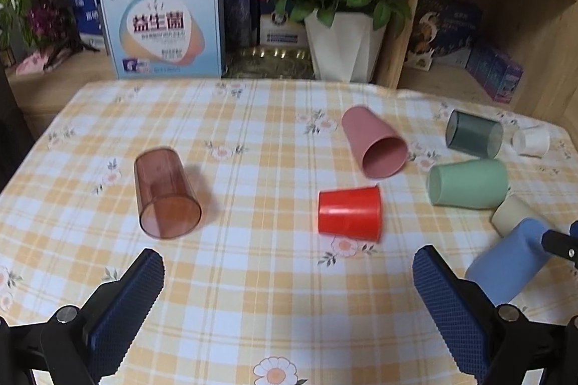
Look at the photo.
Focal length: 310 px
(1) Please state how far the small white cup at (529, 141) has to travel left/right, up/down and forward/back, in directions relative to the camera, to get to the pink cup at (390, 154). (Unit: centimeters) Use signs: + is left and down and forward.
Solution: [+32.1, +2.9, -2.8]
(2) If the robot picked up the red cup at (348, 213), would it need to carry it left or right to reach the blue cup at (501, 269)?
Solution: right
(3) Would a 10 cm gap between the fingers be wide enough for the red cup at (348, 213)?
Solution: Yep
